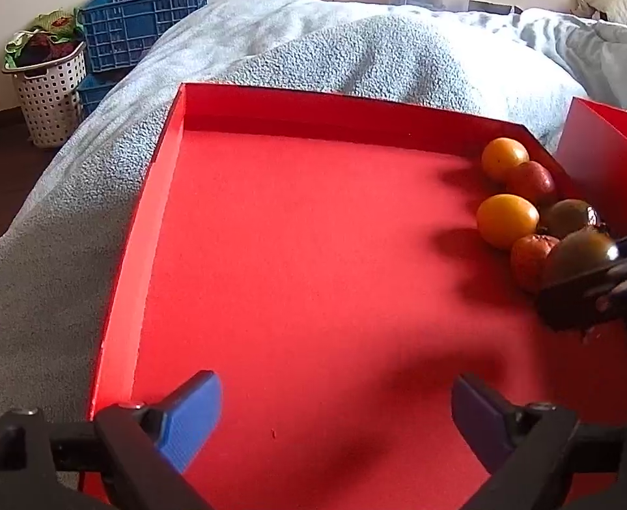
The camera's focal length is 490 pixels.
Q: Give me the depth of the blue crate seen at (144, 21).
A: 58.8 inches.
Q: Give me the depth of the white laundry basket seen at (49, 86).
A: 57.4 inches.
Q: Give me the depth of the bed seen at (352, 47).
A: 14.0 inches.
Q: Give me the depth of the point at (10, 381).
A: 10.1 inches.
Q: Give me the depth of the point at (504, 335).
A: 7.7 inches.
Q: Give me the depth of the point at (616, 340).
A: 7.7 inches.
